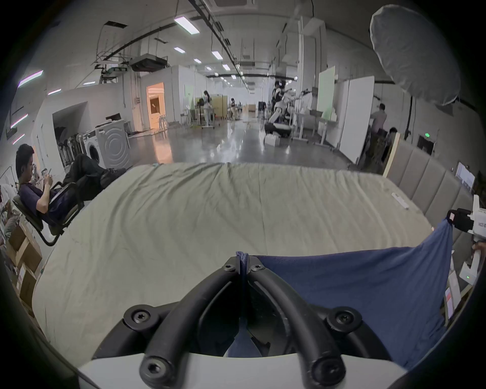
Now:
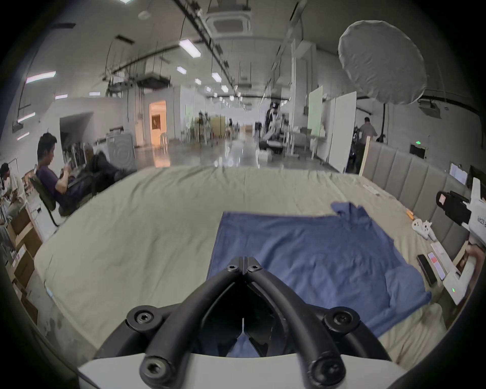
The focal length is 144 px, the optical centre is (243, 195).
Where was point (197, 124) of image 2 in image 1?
[198, 105]
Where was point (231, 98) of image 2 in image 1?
[233, 77]
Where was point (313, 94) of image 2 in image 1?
[323, 75]
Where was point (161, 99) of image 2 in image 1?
[158, 81]
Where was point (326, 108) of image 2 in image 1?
[338, 90]
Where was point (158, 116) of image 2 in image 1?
[156, 99]
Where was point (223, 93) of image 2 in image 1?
[225, 72]
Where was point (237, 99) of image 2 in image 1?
[239, 78]
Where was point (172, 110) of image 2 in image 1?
[171, 91]
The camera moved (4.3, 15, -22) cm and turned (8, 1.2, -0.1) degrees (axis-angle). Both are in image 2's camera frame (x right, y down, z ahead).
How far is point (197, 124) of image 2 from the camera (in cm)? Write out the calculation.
Match in image 1: (198, 105)
Lens distortion: too large to triangulate
Depth by eye ≈ 559.4 cm
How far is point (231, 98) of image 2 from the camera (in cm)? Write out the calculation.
Match in image 1: (233, 77)
Lens distortion: too large to triangulate
Depth by eye ≈ 618.3 cm
